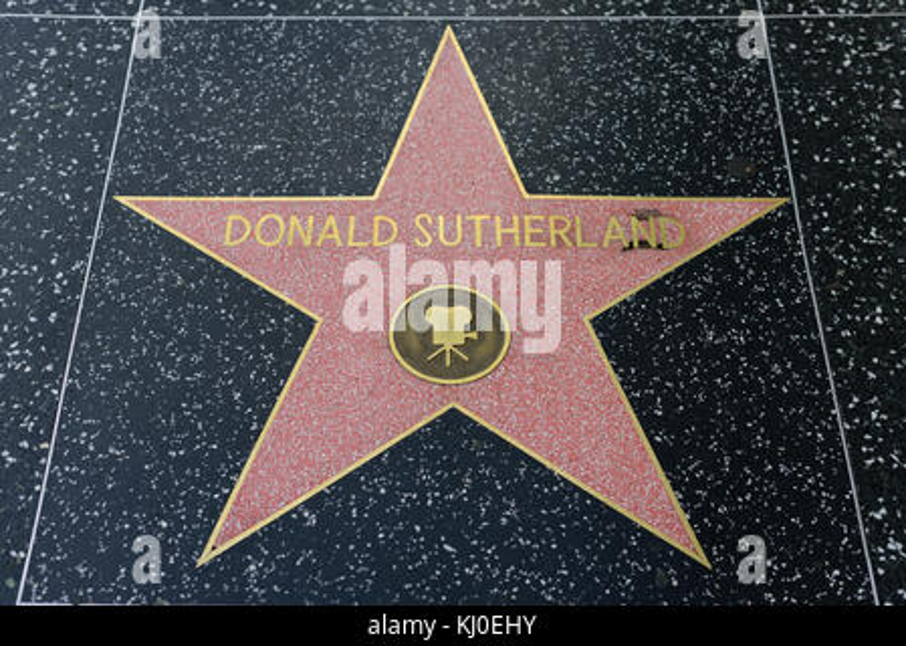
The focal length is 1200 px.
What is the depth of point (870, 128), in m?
1.661
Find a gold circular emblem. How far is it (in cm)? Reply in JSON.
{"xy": [448, 334], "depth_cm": 152.0}
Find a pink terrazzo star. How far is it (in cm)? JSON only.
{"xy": [513, 394], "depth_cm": 149.2}
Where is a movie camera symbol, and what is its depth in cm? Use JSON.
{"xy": [448, 330], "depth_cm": 152.2}
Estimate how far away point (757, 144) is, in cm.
165.4
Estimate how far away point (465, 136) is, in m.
1.648
